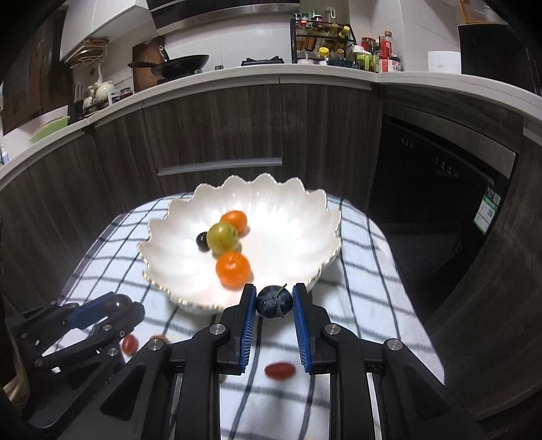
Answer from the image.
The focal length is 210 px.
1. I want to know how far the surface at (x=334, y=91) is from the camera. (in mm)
631 mm
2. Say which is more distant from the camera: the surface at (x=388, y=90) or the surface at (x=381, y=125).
The surface at (x=381, y=125)
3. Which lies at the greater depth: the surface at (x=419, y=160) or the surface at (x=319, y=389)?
The surface at (x=419, y=160)
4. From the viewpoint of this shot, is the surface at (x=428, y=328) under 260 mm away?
No
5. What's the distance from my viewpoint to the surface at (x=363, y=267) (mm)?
277 mm
